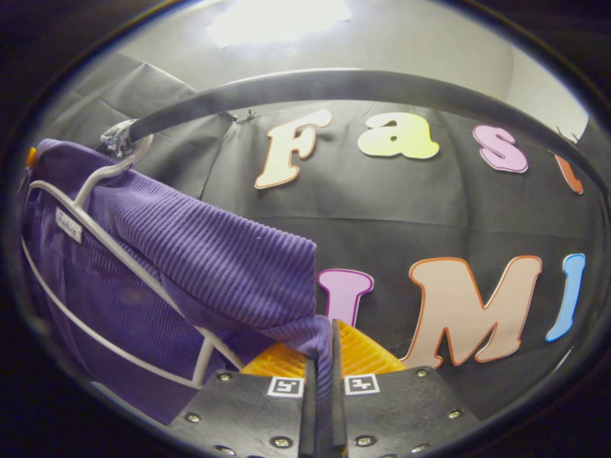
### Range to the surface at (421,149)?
approx. 45.5cm

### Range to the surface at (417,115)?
approx. 50.6cm

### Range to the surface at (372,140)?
approx. 53.0cm

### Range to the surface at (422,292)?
approx. 32.7cm

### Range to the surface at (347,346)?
approx. 9.3cm

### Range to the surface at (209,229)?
approx. 10.7cm

